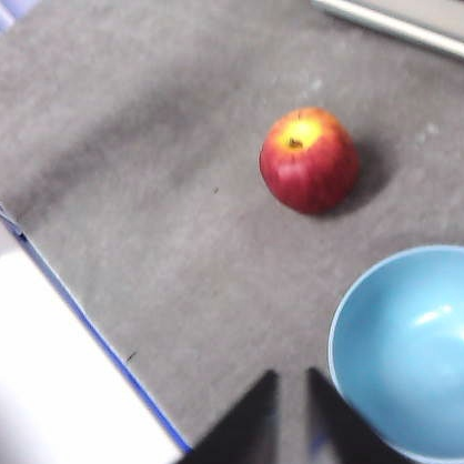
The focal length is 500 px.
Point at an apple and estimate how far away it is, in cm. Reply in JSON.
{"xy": [308, 154], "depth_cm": 35.1}
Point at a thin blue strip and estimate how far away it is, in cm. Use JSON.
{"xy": [39, 260], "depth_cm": 47.8}
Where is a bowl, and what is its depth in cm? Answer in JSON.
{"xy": [445, 343], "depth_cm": 32.0}
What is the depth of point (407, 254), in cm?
29.8
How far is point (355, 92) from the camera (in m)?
0.447
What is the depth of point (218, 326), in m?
0.380
